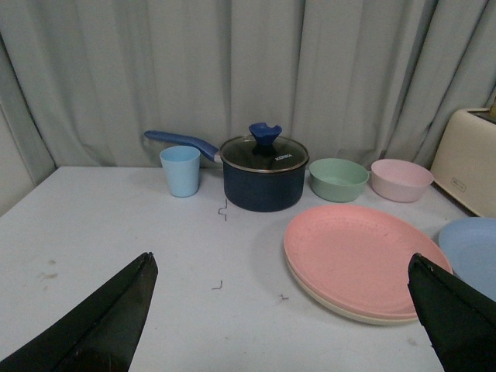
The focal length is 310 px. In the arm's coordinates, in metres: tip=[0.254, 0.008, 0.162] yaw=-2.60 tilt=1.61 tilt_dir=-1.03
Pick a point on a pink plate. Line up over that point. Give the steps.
Pink plate: pixel (360, 256)
Where the gripper would land: below the image
Error right in the image ≈ 0.171 m
Error up in the image ≈ 0.284 m
Image right, in the arm's axes = (cos(yaw), sin(yaw)) = (cos(-2.60), sin(-2.60)) = (-0.857, -0.516)
Image up, in the arm's axes = (-sin(yaw), cos(yaw)) = (0.516, -0.857)
Move = error right × image right + error up × image up = 0.171 × (-0.857, -0.516) + 0.284 × (0.516, -0.857) = (0.000, -0.332) m
New position = tip + move = (0.254, 0.008) + (0.000, -0.332) = (0.254, -0.324) m
Distance to move = √(0.000² + (-0.332)²) = 0.332 m
Lined up already (within 0.02 m)? 0.332 ≥ 0.02, so no
